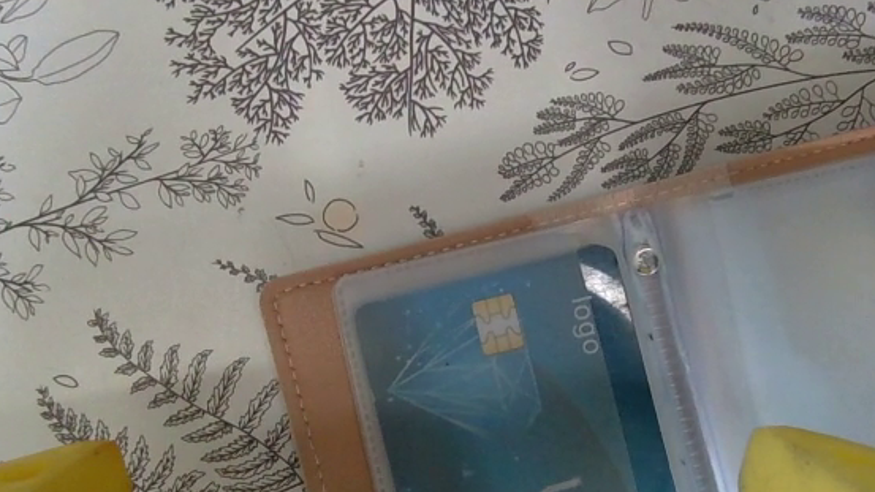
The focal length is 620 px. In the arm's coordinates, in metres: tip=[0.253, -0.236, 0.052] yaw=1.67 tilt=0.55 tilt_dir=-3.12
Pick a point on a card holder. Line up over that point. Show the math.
Card holder: pixel (318, 310)
Going straight down, the gripper lands at: (426, 428)
Offset right in the picture: about -0.021 m
Offset up in the picture: about 0.023 m
Picture right, in the arm's axes = (cos(yaw), sin(yaw)) = (cos(1.67), sin(1.67)) = (-0.099, 0.995)
Picture up, in the arm's axes = (-sin(yaw), cos(yaw)) = (-0.995, -0.099)
Move = offset right * picture right + offset up * picture up = -0.021 * (-0.099, 0.995) + 0.023 * (-0.995, -0.099) = (-0.021, -0.023) m
New position = tip + move = (0.253, -0.236) + (-0.021, -0.023) = (0.232, -0.259) m
Distance to move = sqrt((-0.021)^2 + (-0.023)^2) = 0.031 m
Lined up before the move (within 0.02 m)? 0.031 >= 0.02, so no
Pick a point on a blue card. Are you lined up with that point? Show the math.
Blue card: pixel (516, 412)
Going straight down, the gripper lands at: (426, 428)
Offset right in the picture: about 0.018 m
Offset up in the picture: about 0.002 m
Picture right, in the arm's axes = (cos(yaw), sin(yaw)) = (cos(1.67), sin(1.67)) = (-0.099, 0.995)
Picture up, in the arm's axes = (-sin(yaw), cos(yaw)) = (-0.995, -0.099)
Move = offset right * picture right + offset up * picture up = 0.018 * (-0.099, 0.995) + 0.002 * (-0.995, -0.099) = (-0.004, 0.018) m
New position = tip + move = (0.253, -0.236) + (-0.004, 0.018) = (0.249, -0.218) m
Distance to move = sqrt((-0.004)^2 + 0.018^2) = 0.018 m
Lined up (within 0.02 m)? 0.018 < 0.02, so yes
